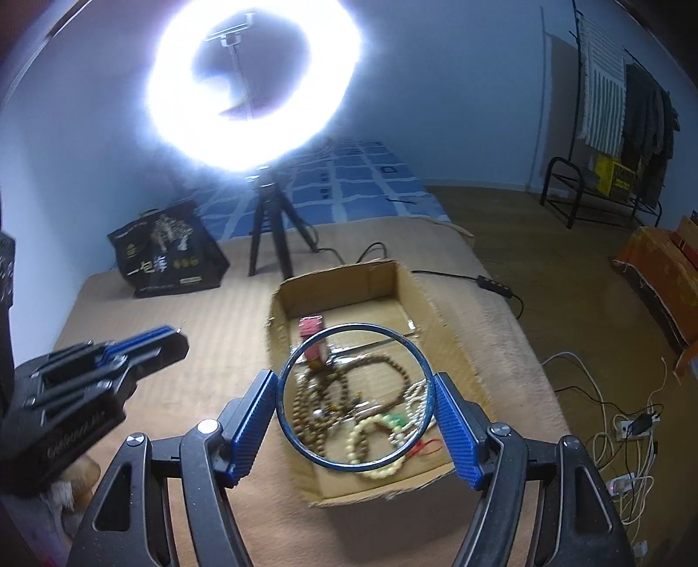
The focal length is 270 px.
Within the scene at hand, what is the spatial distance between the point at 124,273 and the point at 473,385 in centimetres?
61.3

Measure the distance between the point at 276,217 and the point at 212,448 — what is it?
0.336 m

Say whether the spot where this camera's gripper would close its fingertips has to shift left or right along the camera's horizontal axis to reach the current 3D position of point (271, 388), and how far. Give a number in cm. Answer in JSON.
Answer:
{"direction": "left", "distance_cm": 3.6}

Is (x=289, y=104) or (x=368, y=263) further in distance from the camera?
(x=368, y=263)

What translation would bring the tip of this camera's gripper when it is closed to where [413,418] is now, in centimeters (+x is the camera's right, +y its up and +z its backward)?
(6.1, -7.8, -11.4)

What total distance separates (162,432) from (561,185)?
250.1 centimetres

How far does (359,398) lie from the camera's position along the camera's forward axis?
271mm

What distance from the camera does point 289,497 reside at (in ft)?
0.660

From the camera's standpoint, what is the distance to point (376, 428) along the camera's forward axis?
0.800ft

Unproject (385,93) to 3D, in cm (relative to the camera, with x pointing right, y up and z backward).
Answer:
(19.2, 118.5, -116.7)

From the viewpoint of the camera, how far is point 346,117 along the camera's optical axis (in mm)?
1260

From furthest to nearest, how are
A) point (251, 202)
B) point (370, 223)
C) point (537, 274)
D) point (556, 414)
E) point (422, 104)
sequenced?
point (422, 104) > point (537, 274) > point (251, 202) > point (370, 223) > point (556, 414)

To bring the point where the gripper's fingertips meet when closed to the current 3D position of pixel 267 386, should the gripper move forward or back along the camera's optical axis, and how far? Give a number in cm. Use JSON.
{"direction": "back", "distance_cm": 2.4}

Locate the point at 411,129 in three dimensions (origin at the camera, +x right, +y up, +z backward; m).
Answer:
(0.358, 1.033, -1.328)

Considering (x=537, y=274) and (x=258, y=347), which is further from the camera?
(x=537, y=274)

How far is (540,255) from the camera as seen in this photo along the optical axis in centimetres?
100.2

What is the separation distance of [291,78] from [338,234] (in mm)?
330

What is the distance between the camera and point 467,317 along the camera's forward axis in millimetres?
349

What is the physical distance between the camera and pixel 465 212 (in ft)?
4.255

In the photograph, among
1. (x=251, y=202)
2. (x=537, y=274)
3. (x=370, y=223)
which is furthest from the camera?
(x=537, y=274)

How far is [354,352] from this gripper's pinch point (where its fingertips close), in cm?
18.7

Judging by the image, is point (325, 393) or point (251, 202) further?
point (251, 202)

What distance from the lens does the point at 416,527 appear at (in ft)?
0.569

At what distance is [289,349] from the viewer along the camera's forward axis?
0.319 meters

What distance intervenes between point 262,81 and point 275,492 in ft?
1.471

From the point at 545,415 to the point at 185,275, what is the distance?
0.584 metres

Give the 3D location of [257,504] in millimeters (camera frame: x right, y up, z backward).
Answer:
(-91, -195, -194)
